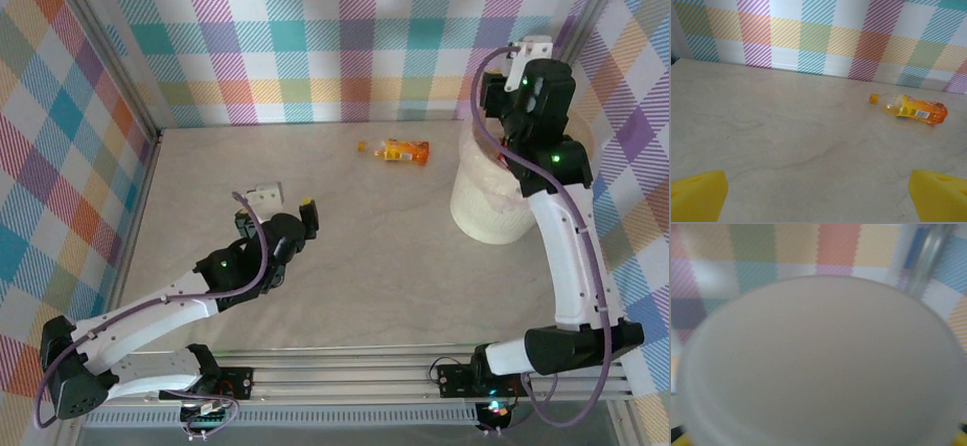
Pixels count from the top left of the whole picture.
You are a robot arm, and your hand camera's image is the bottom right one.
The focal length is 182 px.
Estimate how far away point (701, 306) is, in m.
0.429
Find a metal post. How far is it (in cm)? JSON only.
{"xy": [930, 252], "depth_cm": 40.7}
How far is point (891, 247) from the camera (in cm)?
40.8
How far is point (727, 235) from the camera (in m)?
0.349
